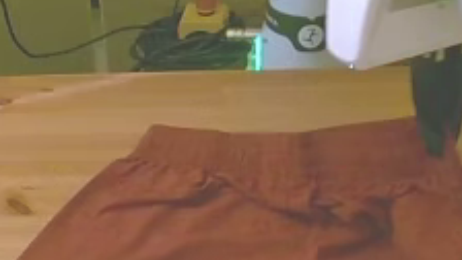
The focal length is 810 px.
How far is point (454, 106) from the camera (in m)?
0.64
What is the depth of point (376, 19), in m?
0.56
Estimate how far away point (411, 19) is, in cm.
57.4
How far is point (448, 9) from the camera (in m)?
0.59
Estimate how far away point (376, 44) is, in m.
0.57
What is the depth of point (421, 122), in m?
0.65
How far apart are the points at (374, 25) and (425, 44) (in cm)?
5.4
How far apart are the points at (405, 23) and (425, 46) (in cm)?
3.0
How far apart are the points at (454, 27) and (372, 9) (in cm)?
8.8
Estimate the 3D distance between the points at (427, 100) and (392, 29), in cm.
8.7
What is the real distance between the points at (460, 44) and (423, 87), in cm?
4.2
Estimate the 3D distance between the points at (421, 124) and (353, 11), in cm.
14.5
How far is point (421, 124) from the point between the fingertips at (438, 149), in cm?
2.8
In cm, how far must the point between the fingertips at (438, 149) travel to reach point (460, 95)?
5.0
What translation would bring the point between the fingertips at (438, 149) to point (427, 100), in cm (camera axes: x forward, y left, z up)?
-3.1, 1.8, 3.9
